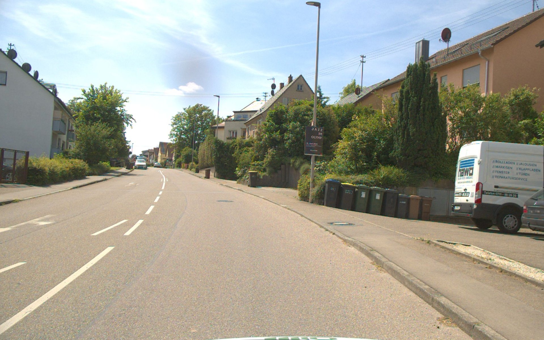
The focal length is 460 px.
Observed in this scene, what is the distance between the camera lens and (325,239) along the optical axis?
407 inches

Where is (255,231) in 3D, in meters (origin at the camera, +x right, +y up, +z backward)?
(-0.52, -1.55, -11.52)

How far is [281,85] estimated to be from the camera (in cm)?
6397

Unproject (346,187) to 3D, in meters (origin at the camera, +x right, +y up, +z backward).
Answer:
(2.88, -0.77, -18.71)

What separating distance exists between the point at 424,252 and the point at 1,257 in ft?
24.6

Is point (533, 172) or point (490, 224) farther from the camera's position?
point (490, 224)

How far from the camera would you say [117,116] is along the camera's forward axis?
5134 cm

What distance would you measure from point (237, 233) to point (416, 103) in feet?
37.1

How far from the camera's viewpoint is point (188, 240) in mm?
9903

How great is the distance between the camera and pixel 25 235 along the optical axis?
1067 cm

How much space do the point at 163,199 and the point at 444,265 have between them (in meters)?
16.8

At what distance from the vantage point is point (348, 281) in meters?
6.52

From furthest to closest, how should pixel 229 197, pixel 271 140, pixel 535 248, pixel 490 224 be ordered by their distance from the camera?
pixel 271 140 → pixel 229 197 → pixel 490 224 → pixel 535 248

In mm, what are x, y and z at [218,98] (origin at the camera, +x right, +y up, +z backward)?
(-6292, 7139, -49714)

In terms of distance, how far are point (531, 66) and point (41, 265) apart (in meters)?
27.3

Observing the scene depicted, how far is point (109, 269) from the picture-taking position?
7150 mm

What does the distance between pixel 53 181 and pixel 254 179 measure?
1259 centimetres

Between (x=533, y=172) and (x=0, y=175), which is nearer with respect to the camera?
(x=533, y=172)

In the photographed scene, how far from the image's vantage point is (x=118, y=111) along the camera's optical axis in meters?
52.9

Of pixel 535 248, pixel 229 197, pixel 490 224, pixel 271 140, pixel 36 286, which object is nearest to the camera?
pixel 36 286

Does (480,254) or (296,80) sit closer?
(480,254)

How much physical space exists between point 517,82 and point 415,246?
21.1 metres

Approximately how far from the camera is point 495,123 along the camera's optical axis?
65.3 feet
